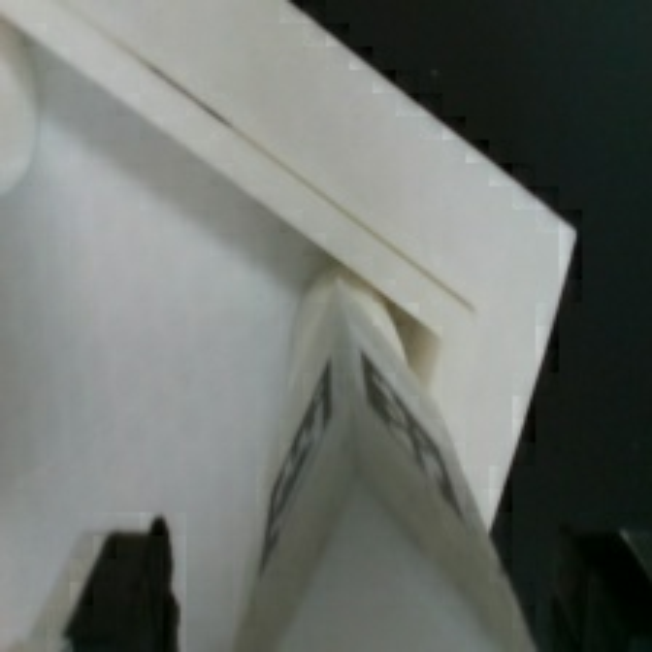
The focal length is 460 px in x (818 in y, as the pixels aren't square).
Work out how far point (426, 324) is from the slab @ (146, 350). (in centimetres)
8.8

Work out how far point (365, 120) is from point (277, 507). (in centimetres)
6.0

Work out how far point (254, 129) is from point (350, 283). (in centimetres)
3.4

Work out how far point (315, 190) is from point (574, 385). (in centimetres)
10.2

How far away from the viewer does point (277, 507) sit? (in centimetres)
7.9

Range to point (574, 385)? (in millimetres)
158

